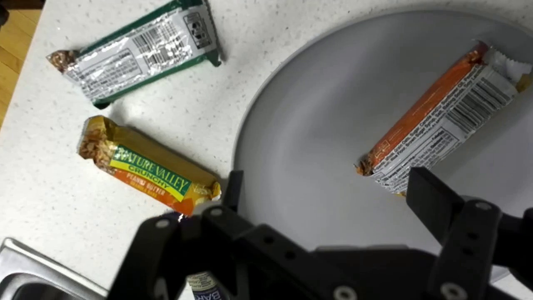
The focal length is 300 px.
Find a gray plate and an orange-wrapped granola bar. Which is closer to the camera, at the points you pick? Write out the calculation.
Gray plate: pixel (316, 125), depth ≈ 24.1 cm
Orange-wrapped granola bar: pixel (441, 120), depth ≈ 20.1 cm
Comparison: 20.1 < 24.1
Closer: orange-wrapped granola bar
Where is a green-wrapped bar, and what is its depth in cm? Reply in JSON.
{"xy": [141, 54], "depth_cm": 21.3}
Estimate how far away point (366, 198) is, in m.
0.27
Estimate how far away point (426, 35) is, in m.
0.20
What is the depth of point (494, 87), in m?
0.19
